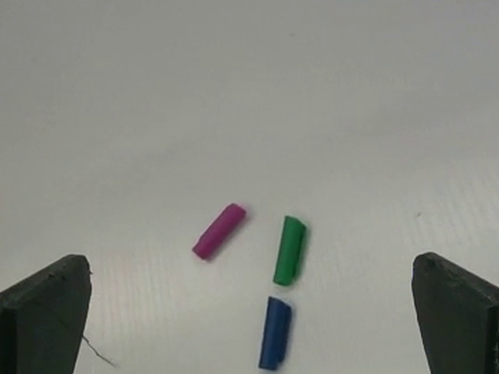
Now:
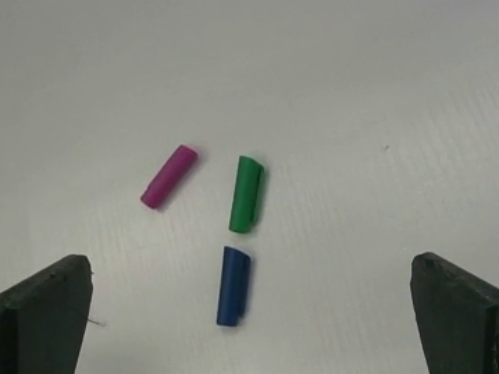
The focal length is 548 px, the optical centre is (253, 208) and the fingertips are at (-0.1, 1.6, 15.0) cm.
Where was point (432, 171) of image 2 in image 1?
[460, 238]
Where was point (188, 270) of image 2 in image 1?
[233, 317]
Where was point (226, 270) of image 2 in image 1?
[269, 318]
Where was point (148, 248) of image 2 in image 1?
[197, 294]
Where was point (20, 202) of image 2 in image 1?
[79, 247]
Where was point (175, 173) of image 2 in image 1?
[225, 228]
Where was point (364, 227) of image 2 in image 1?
[397, 286]
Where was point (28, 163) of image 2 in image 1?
[88, 212]
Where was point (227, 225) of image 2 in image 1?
[271, 278]
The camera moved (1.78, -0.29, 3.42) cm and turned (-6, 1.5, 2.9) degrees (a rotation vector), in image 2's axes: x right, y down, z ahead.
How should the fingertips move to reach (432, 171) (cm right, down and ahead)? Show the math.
Same point in image 1: (460, 238)
Lens distortion: small
Corrected for the turn = (460, 238) rotated by (6, -1.5, -2.9) degrees = (444, 171)
Disparity in x = 444 - 432 = 12 px
Pixels from centre = 444 - 253 = 191 px
Depth = (focal length · move right - pixels from centre · move ahead) / disparity = (548 · 1.78 - 191 · 3.42) / 12 = (975.44 - 653.22) / 12 = 322.22 / 12 = 26.9 cm
Right of the camera = (x - centre x) · depth / focal length = (432 - 253) · 26.9 / 548 = 8.8 cm
Down from the camera = (y - centre y) · depth / focal length = (171 - 208) · 26.9 / 548 = -1.8 cm
Offset = (right, down, depth) - fingertips = (8.8, -1.8, 26.9) - (-0.1, 1.6, 15.0) = (8.9, -3.4, 11.9) cm
Is that point where the fingertips would close? no
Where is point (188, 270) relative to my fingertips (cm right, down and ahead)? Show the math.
Same point in image 1: (233, 317)
Lens distortion: small
Corrected for the turn = (233, 317) rotated by (6, -1.5, -2.9) degrees = (223, 260)
Disparity in x = 223 - 188 = 35 px
Pixels from centre = 223 - 253 = -30 px
Depth = (focal length · move right - pixels from centre · move ahead) / disparity = (548 · 1.78 - (-30) · 3.42) / 35 = (975.44 - (-102.6)) / 35 = 1078.04 / 35 = 30.8 cm
Right of the camera = (x - centre x) · depth / focal length = (188 - 253) · 30.8 / 548 = -3.7 cm
Down from the camera = (y - centre y) · depth / focal length = (270 - 208) · 30.8 / 548 = 3.5 cm
Offset = (right, down, depth) - fingertips = (-3.7, 3.5, 30.8) - (-0.1, 1.6, 15.0) = (-3.6, 1.9, 15.8) cm
Is that point where the fingertips would close? no
